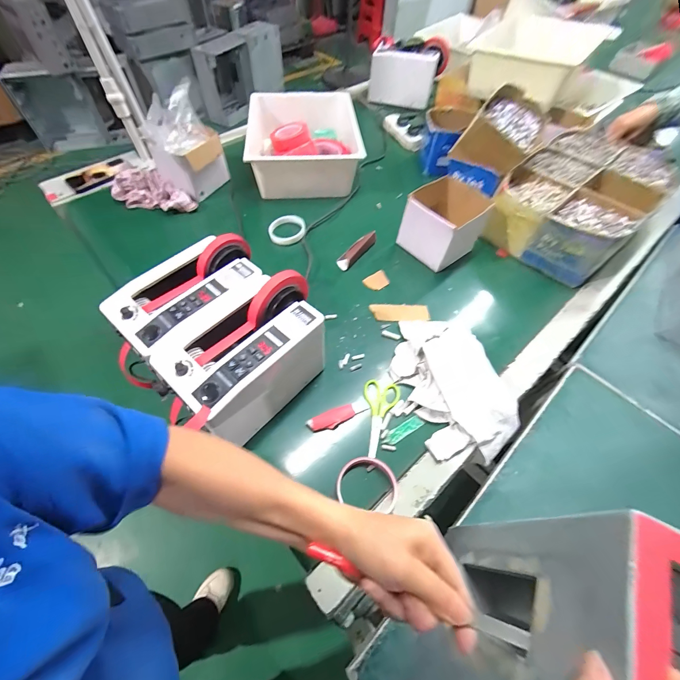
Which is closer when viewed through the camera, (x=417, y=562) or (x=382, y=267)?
(x=417, y=562)

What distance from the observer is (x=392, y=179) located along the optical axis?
0.93 metres

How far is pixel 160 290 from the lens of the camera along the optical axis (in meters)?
0.49

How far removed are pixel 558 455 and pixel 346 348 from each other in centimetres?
37.6

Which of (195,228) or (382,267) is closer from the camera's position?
(382,267)

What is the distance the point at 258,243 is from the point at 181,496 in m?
0.62

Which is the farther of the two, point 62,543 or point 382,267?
point 382,267

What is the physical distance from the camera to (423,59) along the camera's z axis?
1.09m

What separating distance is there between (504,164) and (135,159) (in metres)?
0.98

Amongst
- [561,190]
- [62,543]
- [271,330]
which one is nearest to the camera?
[62,543]

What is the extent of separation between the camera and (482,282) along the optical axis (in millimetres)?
730

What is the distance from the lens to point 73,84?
1854 millimetres

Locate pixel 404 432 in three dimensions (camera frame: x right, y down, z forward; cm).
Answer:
(10.0, 14.8, 51.6)

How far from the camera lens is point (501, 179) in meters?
0.75

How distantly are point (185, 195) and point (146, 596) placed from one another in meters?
0.80

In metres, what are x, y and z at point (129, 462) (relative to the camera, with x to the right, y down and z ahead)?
(-0.167, 0.097, 0.248)

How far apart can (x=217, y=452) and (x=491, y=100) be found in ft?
2.92

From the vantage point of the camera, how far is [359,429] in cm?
51.9

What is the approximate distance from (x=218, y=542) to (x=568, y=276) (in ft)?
4.30

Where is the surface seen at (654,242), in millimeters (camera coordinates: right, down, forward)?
(754, -234, 807)

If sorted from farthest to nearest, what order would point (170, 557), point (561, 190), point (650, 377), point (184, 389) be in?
point (170, 557) → point (561, 190) → point (650, 377) → point (184, 389)

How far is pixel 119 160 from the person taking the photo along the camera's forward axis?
864mm

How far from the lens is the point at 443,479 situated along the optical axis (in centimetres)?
47.8
